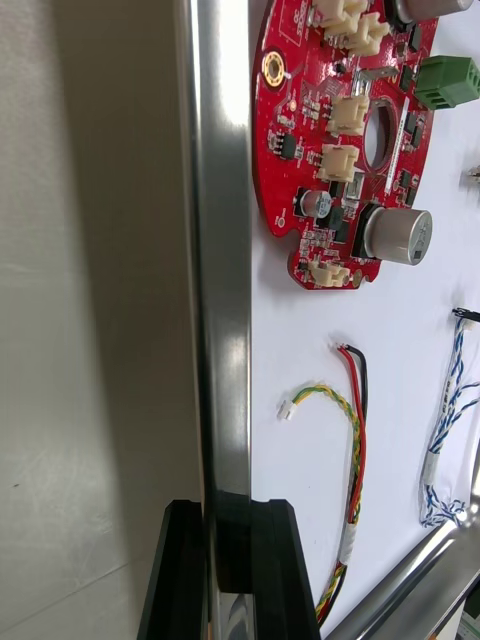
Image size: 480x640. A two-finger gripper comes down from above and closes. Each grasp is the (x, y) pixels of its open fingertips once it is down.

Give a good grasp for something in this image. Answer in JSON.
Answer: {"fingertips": [[312, 122], [364, 150]]}

